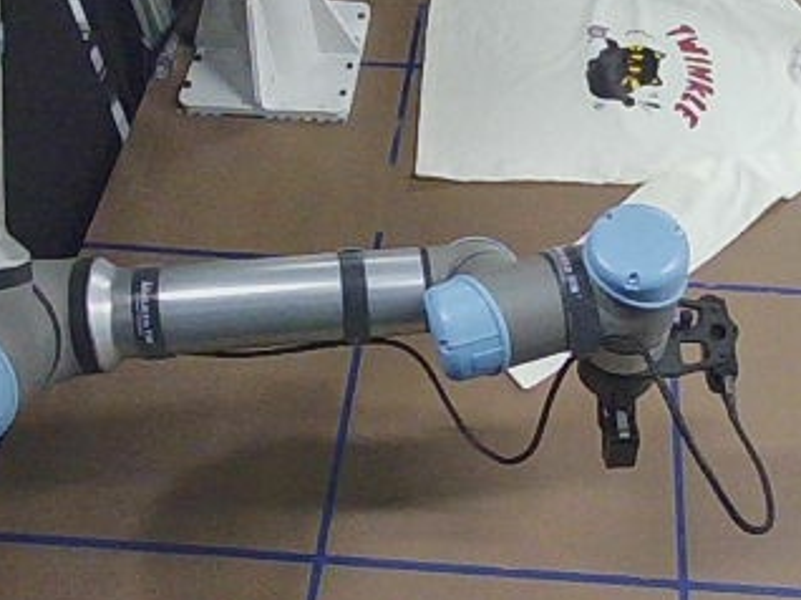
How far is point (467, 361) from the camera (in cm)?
66.4
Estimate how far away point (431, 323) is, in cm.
66.4
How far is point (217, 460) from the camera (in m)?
1.09
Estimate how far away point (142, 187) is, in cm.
133.4
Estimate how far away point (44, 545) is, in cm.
103.1
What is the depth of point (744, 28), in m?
1.53
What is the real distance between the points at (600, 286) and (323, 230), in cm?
69.9
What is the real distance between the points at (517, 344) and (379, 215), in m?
0.68
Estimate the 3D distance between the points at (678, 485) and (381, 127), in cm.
69.4
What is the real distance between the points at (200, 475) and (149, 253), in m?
0.35
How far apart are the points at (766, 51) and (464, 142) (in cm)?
52.4
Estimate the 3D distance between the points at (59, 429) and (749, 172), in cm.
97.2
